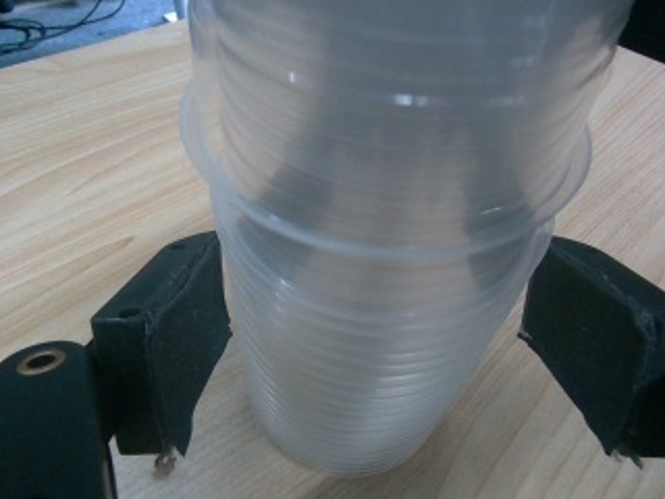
If you stretched a string from the point at (491,360) straight to the spot at (362,396), how long would it be? Answer: Measured in 3D, the distance from the point at (491,360) to the spot at (362,396) is 8.4 centimeters.
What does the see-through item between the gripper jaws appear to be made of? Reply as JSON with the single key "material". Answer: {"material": "plastic"}
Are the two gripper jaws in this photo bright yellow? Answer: No, the gripper jaws are black.
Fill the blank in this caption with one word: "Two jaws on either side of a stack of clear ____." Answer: Cups
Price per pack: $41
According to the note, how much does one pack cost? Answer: $41 per pack
Estimate how far the point at (296,325) lies from the point at (512,404) in the physical scene. Answer: The straight-line distance between the point at (512,404) and the point at (296,325) is 11.5 centimeters.
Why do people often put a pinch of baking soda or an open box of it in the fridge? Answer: It helps absorb unpleasant smells.
